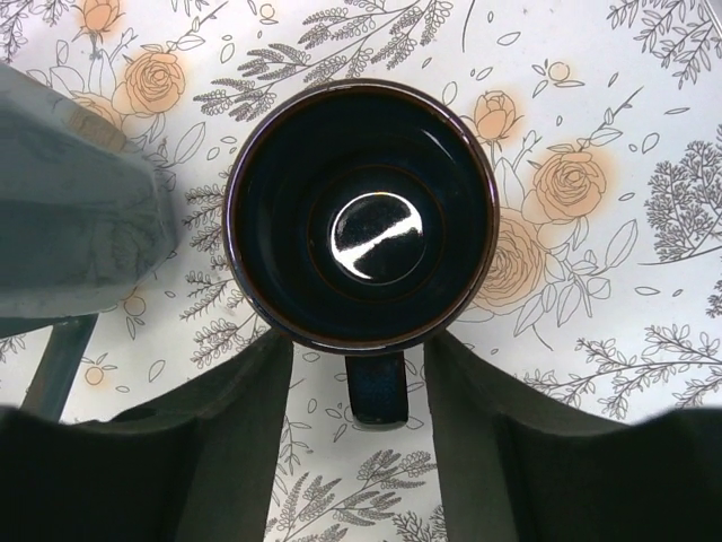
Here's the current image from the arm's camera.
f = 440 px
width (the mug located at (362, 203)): 62 millimeters
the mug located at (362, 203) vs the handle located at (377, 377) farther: The mug
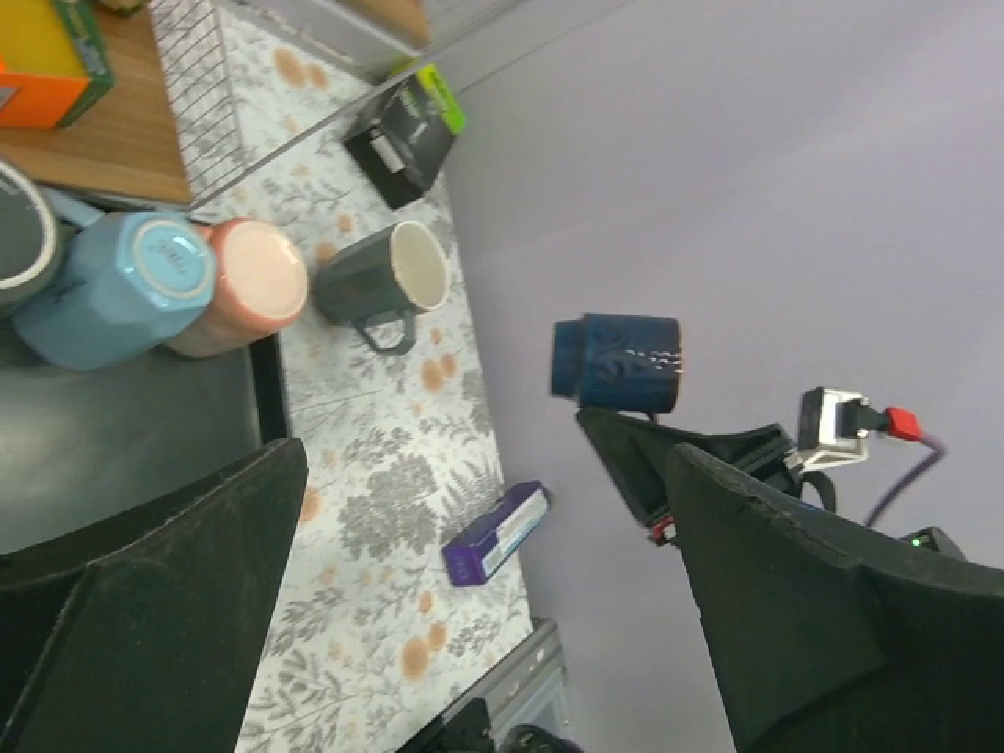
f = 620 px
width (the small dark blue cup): 79 millimeters
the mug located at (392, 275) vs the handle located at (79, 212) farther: The mug
